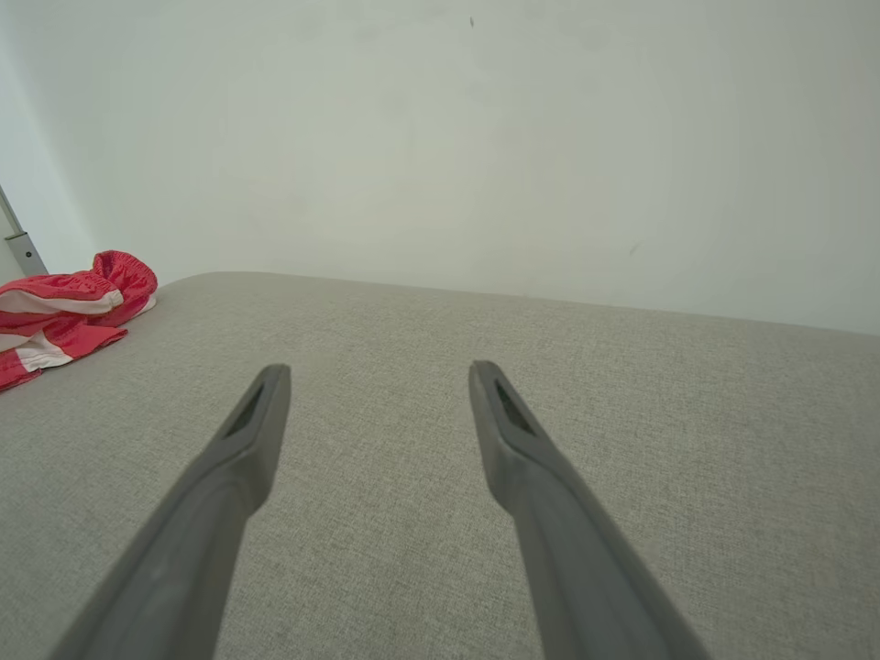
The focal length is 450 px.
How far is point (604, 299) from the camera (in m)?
0.535
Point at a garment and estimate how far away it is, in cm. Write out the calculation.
Location: (38, 322)
Opposite edges: (17, 280), (51, 367)
Size in the image = √((51 − 17)² + (367 − 280)²) = 93 px
True size ≈ 8.1 cm
Distance from the camera = focal length × true size ÷ size in the image = 450 × 8.1 ÷ 93 = 39.2 cm
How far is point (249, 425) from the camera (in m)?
0.089
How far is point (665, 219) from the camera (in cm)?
46.4
